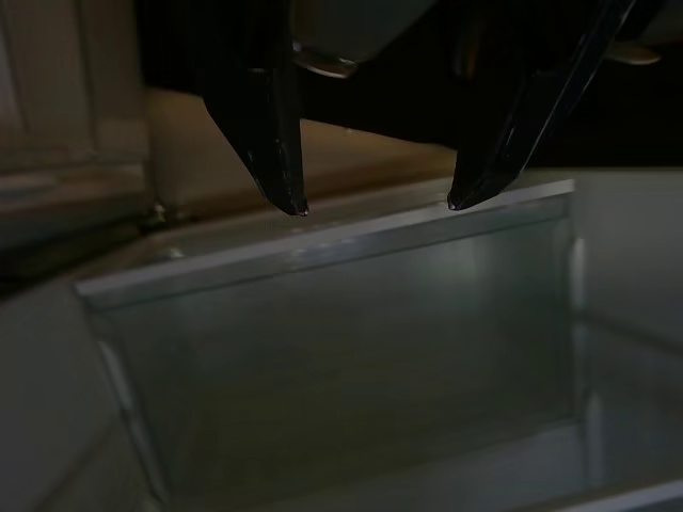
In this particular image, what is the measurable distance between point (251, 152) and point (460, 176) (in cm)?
4.7

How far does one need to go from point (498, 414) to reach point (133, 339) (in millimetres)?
369

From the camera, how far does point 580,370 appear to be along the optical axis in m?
0.419

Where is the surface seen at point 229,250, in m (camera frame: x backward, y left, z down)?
(-0.356, 0.092, -0.011)

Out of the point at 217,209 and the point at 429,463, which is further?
the point at 217,209

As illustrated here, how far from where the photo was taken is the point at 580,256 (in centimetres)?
38.9

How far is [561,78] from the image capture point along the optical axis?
0.212 ft

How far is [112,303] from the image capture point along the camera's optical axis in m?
0.362

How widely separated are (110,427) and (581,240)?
0.438 m

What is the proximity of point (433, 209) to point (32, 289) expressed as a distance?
315 mm

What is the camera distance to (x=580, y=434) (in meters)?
0.441

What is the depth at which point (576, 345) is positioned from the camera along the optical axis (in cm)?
41.6

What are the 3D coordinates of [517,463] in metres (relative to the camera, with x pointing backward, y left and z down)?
(-0.443, -0.185, 0.210)

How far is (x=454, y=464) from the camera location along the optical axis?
1.456 ft

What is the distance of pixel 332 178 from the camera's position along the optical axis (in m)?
0.633

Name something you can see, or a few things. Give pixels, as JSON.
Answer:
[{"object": "clear bin", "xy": [352, 351]}]

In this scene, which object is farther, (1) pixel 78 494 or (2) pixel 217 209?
(2) pixel 217 209

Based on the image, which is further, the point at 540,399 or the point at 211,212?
the point at 211,212
